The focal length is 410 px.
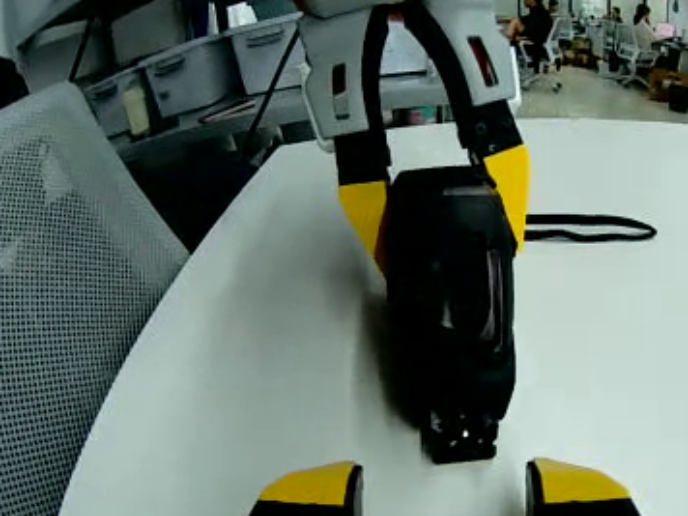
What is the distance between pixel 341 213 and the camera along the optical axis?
1.065 ft

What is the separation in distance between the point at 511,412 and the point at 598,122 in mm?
456

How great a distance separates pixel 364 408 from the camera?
0.546 feet

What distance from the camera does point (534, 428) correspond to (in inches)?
5.37

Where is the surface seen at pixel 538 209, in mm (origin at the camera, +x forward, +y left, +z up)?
(273, -140, 37)

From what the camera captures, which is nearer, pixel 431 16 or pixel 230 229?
pixel 431 16

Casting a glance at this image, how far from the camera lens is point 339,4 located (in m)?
0.15

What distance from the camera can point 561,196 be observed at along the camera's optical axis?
285 millimetres

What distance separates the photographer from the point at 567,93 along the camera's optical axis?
3.54 m

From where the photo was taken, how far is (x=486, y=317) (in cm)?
12.1

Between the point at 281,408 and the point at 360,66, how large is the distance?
15.4 centimetres

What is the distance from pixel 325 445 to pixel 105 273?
21.3cm

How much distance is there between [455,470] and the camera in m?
0.13

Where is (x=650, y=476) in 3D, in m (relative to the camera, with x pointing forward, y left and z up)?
(0.102, -0.106, -0.082)

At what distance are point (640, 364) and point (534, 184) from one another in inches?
7.86

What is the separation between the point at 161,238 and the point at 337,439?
0.784 ft

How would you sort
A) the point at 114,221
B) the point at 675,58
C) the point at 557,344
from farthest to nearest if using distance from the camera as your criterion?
the point at 675,58, the point at 114,221, the point at 557,344

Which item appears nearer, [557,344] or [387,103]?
[557,344]

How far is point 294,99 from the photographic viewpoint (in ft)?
3.34

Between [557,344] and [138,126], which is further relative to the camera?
[138,126]

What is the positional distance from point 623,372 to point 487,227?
0.10 metres

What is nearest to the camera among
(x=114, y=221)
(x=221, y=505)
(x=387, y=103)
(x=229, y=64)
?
(x=221, y=505)

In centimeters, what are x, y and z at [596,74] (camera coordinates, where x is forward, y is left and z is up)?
(415.6, -309.3, 245.4)
